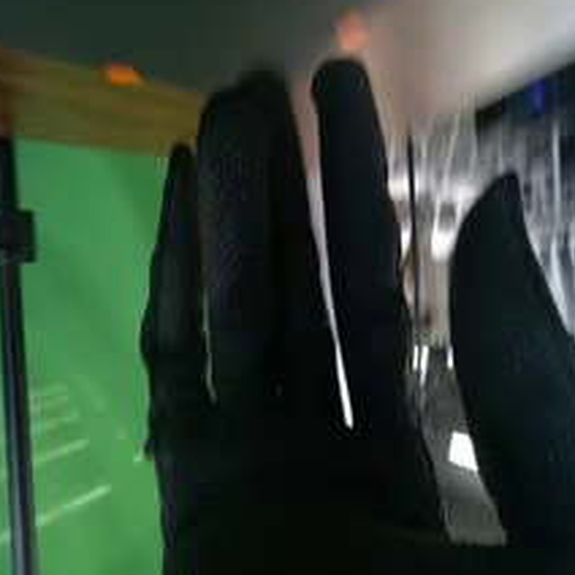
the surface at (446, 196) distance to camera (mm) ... 2821
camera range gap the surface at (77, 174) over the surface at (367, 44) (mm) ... 751
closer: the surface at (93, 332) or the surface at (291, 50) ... surface at (291, 50)
